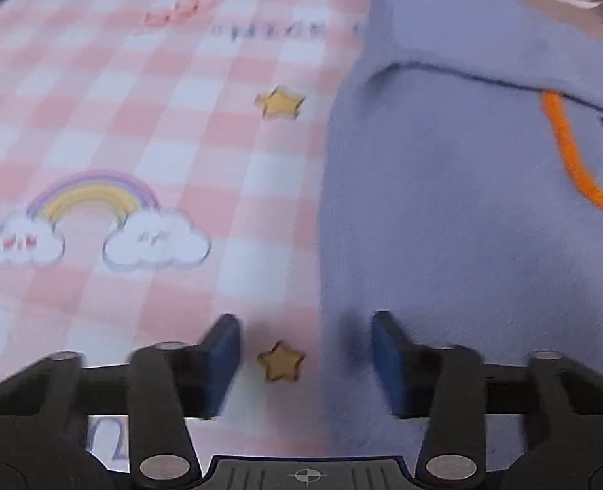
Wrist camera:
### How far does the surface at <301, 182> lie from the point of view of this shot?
222 mm.

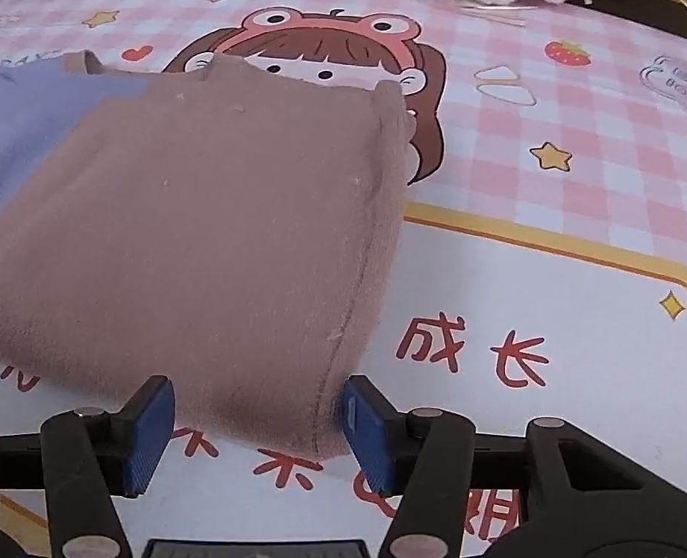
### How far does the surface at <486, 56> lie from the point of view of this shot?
374 mm.

